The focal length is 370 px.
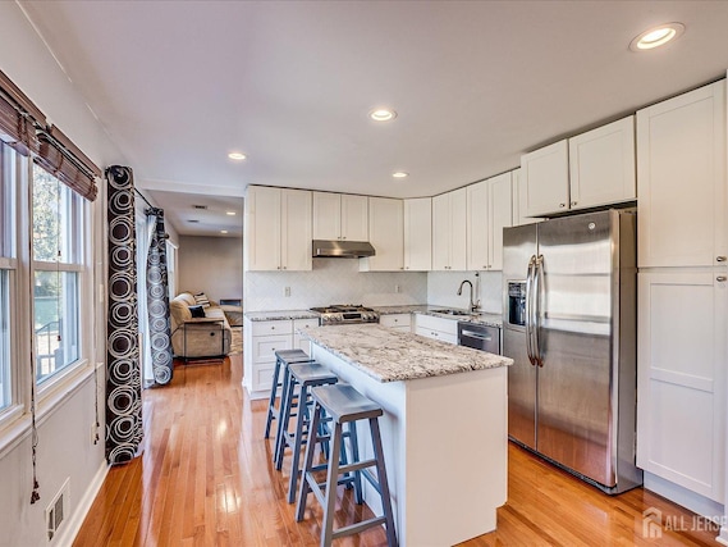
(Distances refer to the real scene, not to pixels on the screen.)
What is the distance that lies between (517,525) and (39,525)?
7.54 ft

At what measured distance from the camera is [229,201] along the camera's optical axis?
16.8ft

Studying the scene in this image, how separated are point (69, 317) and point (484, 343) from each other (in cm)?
313

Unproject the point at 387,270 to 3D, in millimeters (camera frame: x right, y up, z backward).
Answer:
(317, 36, -5051)

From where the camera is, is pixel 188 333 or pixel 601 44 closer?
pixel 601 44

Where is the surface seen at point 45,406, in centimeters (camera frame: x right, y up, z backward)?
(-145, -60, -169)

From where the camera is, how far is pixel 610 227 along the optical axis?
222cm

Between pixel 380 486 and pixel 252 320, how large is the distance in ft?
8.59

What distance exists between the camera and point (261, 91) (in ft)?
6.88

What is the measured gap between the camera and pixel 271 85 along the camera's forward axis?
2.02 metres

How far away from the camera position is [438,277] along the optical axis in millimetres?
5265

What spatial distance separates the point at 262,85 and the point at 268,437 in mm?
2656

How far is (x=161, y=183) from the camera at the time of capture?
13.8 ft

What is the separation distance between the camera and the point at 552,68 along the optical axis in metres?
1.83

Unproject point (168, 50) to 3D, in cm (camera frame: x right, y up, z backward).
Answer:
(-90, 102, -171)

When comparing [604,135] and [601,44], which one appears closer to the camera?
[601,44]

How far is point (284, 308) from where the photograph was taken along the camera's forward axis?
4.78 meters

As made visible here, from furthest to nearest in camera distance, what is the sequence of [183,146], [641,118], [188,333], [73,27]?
1. [188,333]
2. [183,146]
3. [641,118]
4. [73,27]

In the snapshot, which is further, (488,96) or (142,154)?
(142,154)

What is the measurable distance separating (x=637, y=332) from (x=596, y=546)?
1.23 meters

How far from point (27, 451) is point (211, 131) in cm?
213

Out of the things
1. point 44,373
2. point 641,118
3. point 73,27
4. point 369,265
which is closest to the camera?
point 73,27

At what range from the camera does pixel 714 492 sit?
1.96 m
